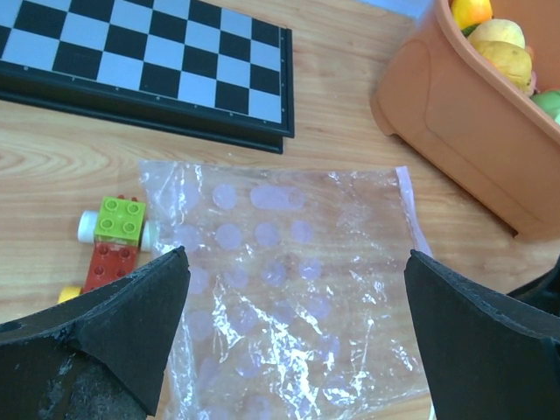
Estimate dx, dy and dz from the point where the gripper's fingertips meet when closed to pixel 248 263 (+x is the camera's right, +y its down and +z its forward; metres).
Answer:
(-0.037, 0.034, 0.222)

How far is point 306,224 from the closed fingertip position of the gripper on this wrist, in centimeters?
26.4

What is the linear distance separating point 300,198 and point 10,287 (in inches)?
10.67

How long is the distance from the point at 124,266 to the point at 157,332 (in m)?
0.209

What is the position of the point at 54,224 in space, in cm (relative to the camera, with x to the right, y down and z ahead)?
(-18.9, 1.2, 32.6)

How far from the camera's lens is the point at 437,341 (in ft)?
0.368

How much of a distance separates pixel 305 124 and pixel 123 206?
0.808 ft

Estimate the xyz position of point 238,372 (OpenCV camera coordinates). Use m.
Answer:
(-0.036, 0.142, 0.331)

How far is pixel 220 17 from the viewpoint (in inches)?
16.88

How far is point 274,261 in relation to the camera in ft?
1.256

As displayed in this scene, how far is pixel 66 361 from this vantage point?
2.85 inches

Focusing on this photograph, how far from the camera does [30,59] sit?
0.333m

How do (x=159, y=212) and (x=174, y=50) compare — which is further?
(x=174, y=50)

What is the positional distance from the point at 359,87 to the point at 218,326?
0.374 m

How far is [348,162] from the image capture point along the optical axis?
467mm

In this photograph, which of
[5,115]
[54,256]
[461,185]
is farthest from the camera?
[461,185]

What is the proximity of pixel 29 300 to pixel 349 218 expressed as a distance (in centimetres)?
31.3

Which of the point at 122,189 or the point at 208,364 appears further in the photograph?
the point at 122,189

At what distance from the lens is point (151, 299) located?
113 millimetres

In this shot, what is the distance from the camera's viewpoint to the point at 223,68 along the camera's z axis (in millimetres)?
404

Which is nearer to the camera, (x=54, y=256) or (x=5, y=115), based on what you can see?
(x=54, y=256)

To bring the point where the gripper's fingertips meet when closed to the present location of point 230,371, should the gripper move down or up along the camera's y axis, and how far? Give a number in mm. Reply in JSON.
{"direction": "down", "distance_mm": 122}

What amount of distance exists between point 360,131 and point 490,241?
0.237 m

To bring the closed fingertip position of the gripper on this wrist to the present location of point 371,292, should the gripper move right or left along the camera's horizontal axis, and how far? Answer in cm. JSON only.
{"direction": "right", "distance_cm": 9.4}

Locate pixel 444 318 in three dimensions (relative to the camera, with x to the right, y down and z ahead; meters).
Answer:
(0.048, 0.032, 0.107)

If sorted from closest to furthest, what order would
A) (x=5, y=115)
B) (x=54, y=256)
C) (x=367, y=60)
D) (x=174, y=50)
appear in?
1. (x=54, y=256)
2. (x=5, y=115)
3. (x=174, y=50)
4. (x=367, y=60)

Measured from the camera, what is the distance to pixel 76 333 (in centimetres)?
7.6
